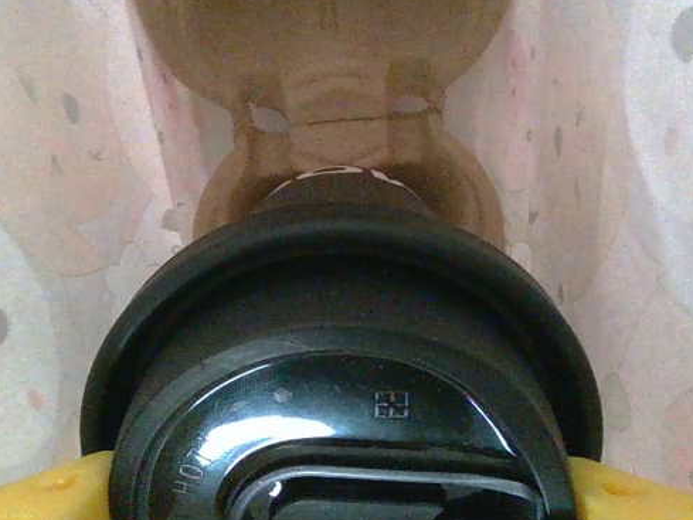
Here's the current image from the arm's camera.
How much farther than the surface at x=339, y=415 is the surface at x=584, y=449 from the camera?

24 mm

From where this photo was taken, how far away is the coffee at pixel x=336, y=396?

72 mm

how about the surface at x=454, y=398, is it farther than 30 mm from the camera
(Y/N)

Y

Determine the distance from the surface at x=454, y=398 to the surface at x=339, y=415.

15 mm

Kindly provide the distance between the coffee at pixel x=336, y=396 and the surface at x=394, y=380.

8 mm

What's the camera's distance to the surface at x=563, y=328?

89 mm

Estimate the camera's range to the surface at x=353, y=251.

83 mm

For this image, determine the depth of the surface at x=427, y=303.

78 mm

